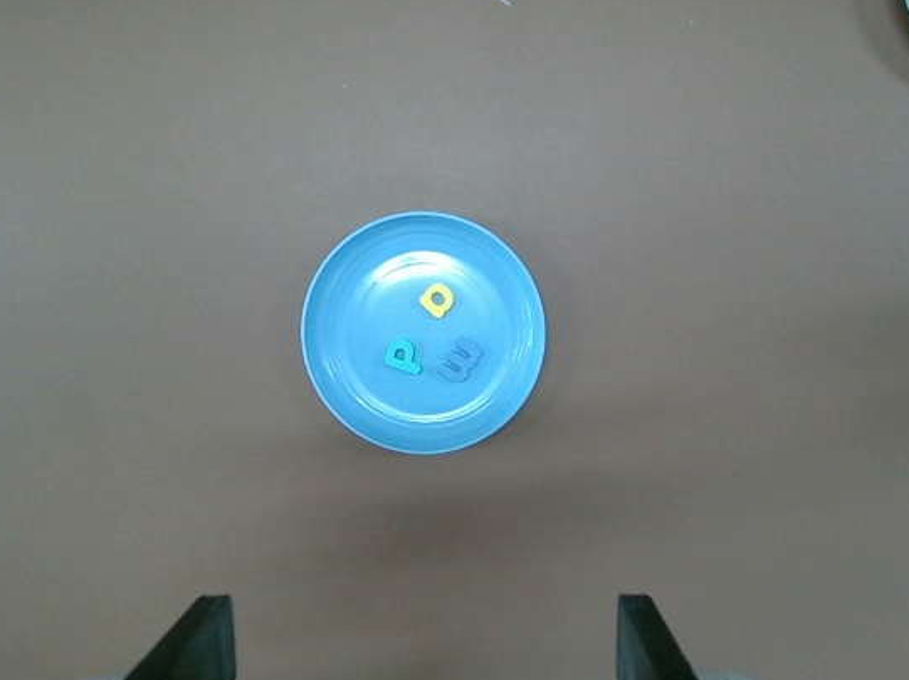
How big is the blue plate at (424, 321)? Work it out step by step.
Physical size: about 19.6 cm
Opposite edges: (303, 332), (545, 332)
Apparent size = 545 - 303 = 242 px
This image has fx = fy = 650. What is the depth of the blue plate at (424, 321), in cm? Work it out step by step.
Depth = focal length * physical size / apparent size = 650 * 19.6 / 242 = 52.6 cm
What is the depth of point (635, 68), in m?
0.526
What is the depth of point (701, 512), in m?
0.575
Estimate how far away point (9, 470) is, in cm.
56.2
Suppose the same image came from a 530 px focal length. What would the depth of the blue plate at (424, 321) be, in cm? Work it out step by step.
Depth = focal length * physical size / apparent size = 530 * 19.6 / 242 = 42.9 cm
